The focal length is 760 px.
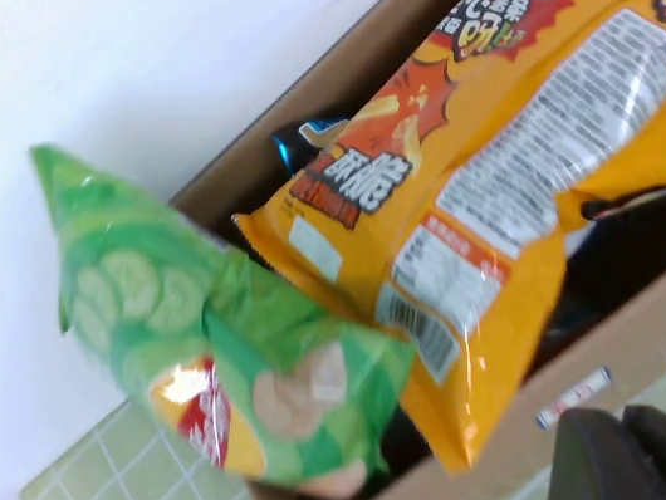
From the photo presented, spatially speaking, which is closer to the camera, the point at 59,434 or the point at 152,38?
the point at 152,38

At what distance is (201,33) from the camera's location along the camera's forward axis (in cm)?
36.6

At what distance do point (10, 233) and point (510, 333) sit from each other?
0.258m

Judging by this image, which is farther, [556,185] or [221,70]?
[221,70]

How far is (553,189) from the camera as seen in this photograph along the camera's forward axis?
320 millimetres

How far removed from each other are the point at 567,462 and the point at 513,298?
20.7 centimetres

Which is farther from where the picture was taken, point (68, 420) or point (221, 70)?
point (68, 420)

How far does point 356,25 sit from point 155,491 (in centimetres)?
37.1

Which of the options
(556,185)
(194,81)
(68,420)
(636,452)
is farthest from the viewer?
(68,420)

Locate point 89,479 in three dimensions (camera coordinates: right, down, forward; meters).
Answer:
(-0.194, 0.183, 0.599)

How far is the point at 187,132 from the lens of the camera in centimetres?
40.8

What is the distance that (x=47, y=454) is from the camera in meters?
0.575

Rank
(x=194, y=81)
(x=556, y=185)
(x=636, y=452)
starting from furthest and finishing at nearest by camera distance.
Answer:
(x=194, y=81) → (x=556, y=185) → (x=636, y=452)

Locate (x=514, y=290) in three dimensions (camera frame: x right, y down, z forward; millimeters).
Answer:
(74, 17, 310)

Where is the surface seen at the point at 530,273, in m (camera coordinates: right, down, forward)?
(0.081, 0.010, 0.313)

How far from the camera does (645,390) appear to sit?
44.7 cm

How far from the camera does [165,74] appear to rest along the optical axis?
1.221 feet

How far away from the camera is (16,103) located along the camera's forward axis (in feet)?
1.110

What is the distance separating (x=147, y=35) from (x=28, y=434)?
32.6 cm

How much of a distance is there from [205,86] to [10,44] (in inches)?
3.97

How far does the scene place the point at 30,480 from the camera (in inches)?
23.76

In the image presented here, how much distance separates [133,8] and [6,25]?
54 mm

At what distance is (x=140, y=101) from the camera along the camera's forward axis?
37.5cm
